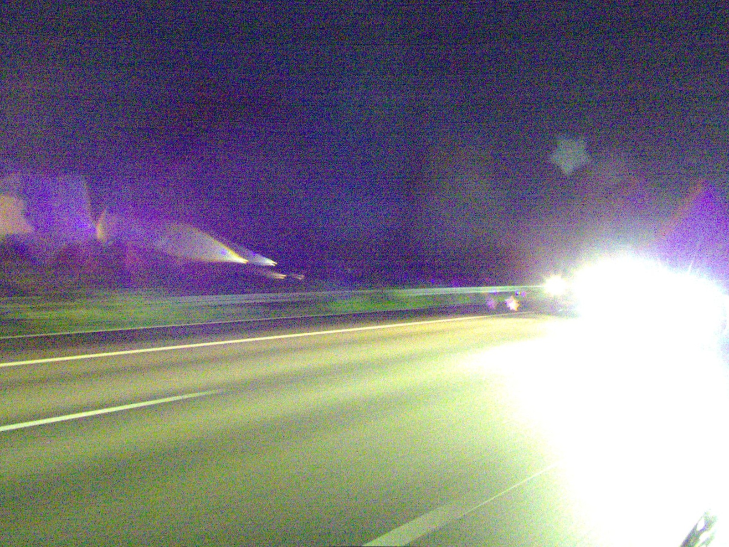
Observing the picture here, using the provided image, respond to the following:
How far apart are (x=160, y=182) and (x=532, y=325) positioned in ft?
48.4

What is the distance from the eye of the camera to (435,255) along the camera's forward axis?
2909 cm

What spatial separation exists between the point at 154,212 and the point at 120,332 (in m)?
12.7

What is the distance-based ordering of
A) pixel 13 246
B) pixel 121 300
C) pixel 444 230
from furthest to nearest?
pixel 13 246 > pixel 444 230 > pixel 121 300

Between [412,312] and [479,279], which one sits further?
[479,279]

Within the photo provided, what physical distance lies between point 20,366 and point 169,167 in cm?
1423

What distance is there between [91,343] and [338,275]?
12.3 meters

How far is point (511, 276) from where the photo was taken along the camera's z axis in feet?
89.3

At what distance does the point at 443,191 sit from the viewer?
3077 centimetres

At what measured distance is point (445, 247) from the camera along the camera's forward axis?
3027 centimetres

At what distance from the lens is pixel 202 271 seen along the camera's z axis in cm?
1797

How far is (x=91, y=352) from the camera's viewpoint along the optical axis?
28.5 ft

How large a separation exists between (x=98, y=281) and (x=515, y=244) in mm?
28531

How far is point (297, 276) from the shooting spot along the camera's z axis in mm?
19752

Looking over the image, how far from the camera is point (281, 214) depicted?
64.7ft

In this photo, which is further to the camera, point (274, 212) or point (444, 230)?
point (444, 230)

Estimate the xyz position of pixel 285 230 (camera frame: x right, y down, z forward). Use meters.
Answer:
(-3.59, -1.87, 20.59)

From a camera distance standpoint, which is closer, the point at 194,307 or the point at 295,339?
the point at 295,339

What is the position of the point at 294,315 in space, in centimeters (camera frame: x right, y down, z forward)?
(-243, 139, 1576)

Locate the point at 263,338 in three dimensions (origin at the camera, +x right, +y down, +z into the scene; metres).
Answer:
(-2.26, 1.41, 10.17)

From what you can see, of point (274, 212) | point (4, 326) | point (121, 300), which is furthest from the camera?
point (274, 212)

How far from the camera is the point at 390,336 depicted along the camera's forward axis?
10552mm

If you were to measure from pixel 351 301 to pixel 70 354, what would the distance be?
34.3ft
